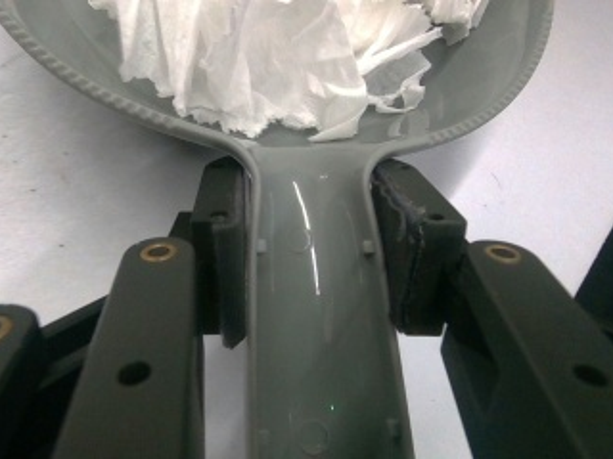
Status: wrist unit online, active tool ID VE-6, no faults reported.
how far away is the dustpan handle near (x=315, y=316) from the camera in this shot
83 millimetres.
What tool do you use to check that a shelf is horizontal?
a spirit level
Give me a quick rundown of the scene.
A dark two-jaw gripper has hold of the handle of a grey plastic scoop that looks like a dustpan. Crumpled white tissue-like pieces sit in the pan, and everything is over a plain white surface.
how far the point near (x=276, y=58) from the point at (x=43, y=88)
77 millimetres.
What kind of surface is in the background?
a plain white surface
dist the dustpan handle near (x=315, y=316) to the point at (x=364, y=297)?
11 millimetres.
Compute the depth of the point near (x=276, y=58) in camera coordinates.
120 millimetres.
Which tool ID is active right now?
VE-6
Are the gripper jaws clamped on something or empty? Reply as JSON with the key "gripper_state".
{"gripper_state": "clamped"}
